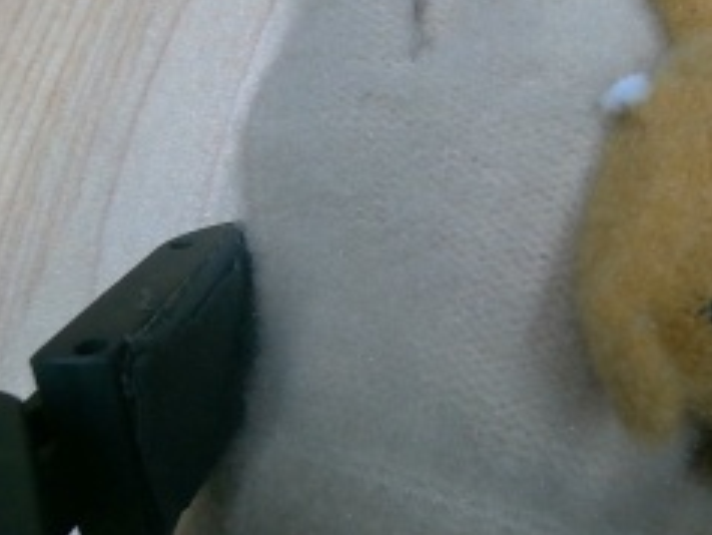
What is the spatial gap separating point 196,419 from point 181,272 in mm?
19

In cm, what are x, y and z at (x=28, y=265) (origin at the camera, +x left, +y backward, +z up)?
(5.3, -11.8, 0.0)

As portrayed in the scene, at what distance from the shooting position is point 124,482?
7.0cm

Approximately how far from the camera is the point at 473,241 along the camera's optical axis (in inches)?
2.85

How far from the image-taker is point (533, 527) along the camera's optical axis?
7.5cm

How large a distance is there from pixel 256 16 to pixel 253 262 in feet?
0.169

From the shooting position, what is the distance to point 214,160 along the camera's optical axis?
11.7 centimetres

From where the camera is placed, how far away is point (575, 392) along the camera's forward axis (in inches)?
2.78

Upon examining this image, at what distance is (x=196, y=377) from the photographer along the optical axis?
0.080 metres

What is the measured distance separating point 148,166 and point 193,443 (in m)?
0.057

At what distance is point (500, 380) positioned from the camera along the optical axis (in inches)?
2.83

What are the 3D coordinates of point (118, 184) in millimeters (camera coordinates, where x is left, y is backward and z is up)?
(39, -119, 14)

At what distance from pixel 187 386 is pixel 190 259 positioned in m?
0.019

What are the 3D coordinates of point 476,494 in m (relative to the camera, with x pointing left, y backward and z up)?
(-0.014, -0.074, -0.026)

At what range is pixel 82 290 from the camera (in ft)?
0.381

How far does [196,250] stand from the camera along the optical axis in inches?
3.67
